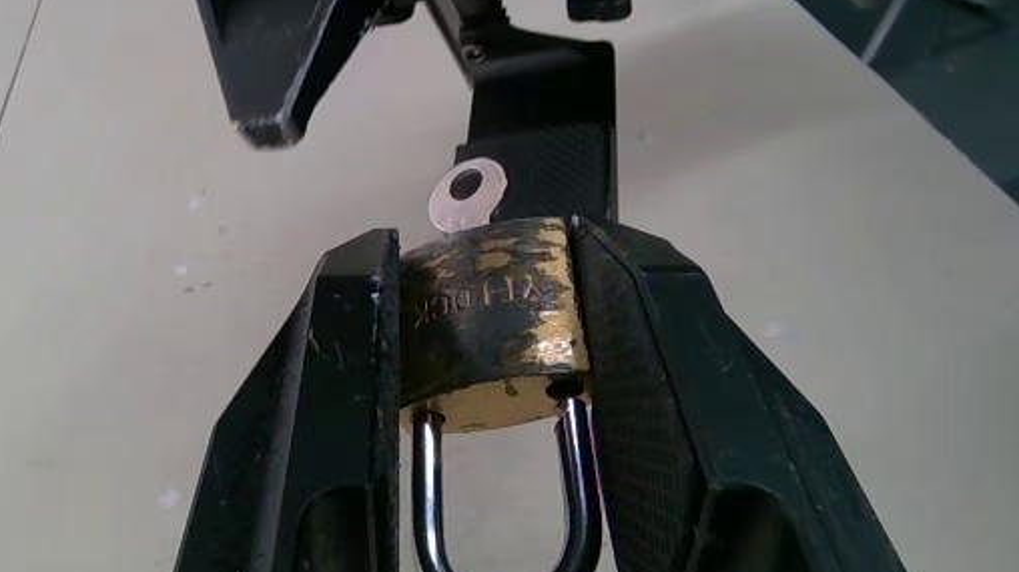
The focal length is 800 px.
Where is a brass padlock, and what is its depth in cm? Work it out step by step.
Position in the image: (494, 340)
Edges: (469, 231), (502, 425)
Size in pixels = sqrt((502 - 469)**2 + (425 - 231)**2) = 197 px
Real size ~ 2.3 cm
Depth = focal length * real size / size in pixels = 800 * 2.3 / 197 = 9.3 cm
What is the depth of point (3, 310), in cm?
29.7
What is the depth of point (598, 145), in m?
0.14
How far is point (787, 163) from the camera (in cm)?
27.8
